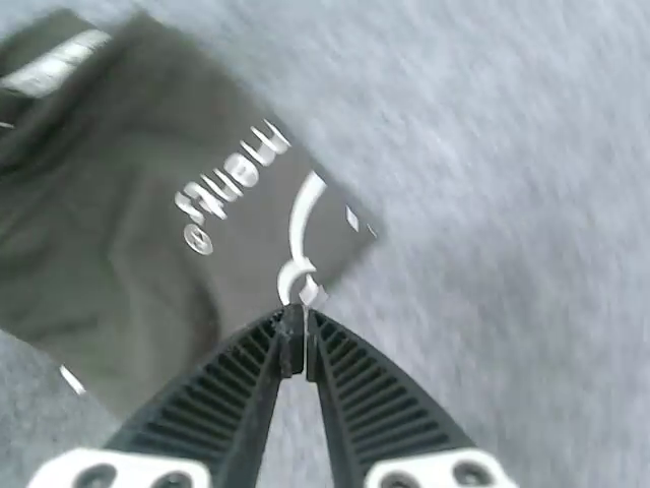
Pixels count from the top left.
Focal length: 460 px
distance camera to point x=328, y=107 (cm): 23.8
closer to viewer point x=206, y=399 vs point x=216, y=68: point x=206, y=399
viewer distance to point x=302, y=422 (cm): 24.6
